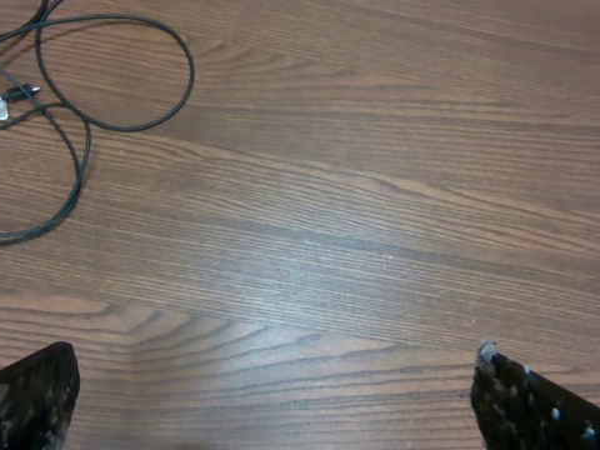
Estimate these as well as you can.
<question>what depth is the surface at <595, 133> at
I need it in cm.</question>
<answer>I'd say 48.4 centimeters.</answer>
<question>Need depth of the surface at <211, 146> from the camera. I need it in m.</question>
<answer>Somewhere near 0.392 meters.</answer>
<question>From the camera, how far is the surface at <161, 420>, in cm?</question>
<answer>Around 31.8 centimeters.</answer>
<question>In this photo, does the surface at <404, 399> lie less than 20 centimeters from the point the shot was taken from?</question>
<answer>no</answer>
